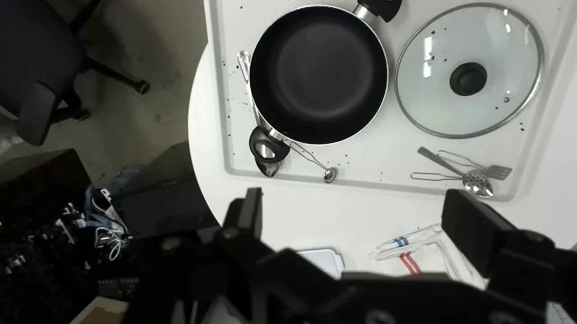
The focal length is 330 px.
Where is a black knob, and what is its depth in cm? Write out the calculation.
Pixel: (467, 81)
Endpoints: (462, 64), (474, 93)
Size in the image = √((474 - 462)² + (93 - 64)²) = 31 px
Physical size ≈ 5.6 cm
Depth = focal length × physical size / size in the image = 330 × 5.6 / 31 = 59.6 cm
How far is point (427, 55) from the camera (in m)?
0.622
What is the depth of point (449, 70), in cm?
62.6
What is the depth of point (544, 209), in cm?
70.8
